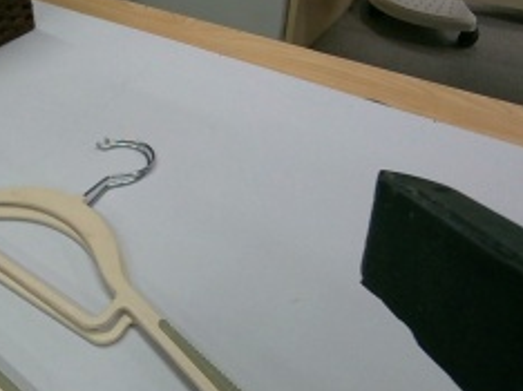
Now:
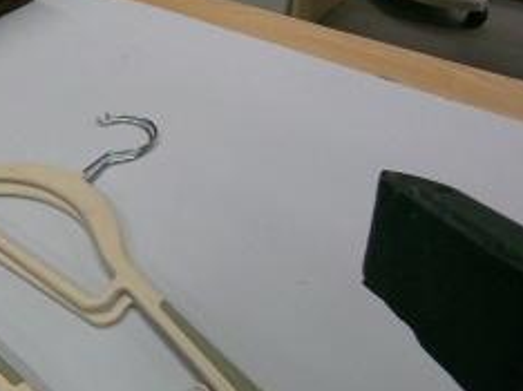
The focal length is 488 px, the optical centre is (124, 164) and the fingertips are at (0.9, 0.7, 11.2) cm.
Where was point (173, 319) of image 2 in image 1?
[172, 338]
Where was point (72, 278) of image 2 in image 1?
[74, 299]
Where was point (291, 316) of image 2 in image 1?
[287, 333]
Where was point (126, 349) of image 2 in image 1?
[126, 367]
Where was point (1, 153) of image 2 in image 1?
[3, 177]
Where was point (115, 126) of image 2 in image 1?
[113, 150]
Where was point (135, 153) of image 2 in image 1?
[133, 176]
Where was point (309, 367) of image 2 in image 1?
[305, 383]
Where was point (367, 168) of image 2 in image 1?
[359, 188]
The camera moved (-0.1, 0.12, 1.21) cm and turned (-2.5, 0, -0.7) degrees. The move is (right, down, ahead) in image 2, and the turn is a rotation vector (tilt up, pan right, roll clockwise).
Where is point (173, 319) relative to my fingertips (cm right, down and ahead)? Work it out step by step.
In image 1: (172, 338)
Lens distortion: small
Corrected for the turn = (172, 338) rotated by (2.5, 0, 0.7) degrees = (169, 315)
Shift in x = 169 - 173 = -4 px, too small to triangulate
Estimated depth ~ 24.8 cm
Right of the camera = (x - centre x) * depth / focal length = (173 - 124) * 24.8 / 488 = 2.5 cm
Down from the camera = (y - centre y) * depth / focal length = (319 - 164) * 24.8 / 488 = 7.9 cm
From the fingertips = (right, down, depth) - fingertips = (2.5, 7.9, 24.8) - (0.9, 0.7, 11.2) = (1.6, 7.2, 13.6) cm
Would closing now pinch that exact spot? no
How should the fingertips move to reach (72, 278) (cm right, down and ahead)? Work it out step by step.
In image 1: (74, 299)
Lens distortion: small
Corrected for the turn = (74, 299) rotated by (2.5, 0, 0.7) degrees = (73, 276)
Shift in y = 276 - 278 = -2 px, too small to triangulate
Estimated depth ~ 27.5 cm
Right of the camera = (x - centre x) * depth / focal length = (72 - 124) * 27.5 / 488 = -2.9 cm
Down from the camera = (y - centre y) * depth / focal length = (278 - 164) * 27.5 / 488 = 6.4 cm
From the fingertips = (right, down, depth) - fingertips = (-2.9, 6.4, 27.5) - (0.9, 0.7, 11.2) = (-3.8, 5.7, 16.3) cm
Would closing now pinch that exact spot? no
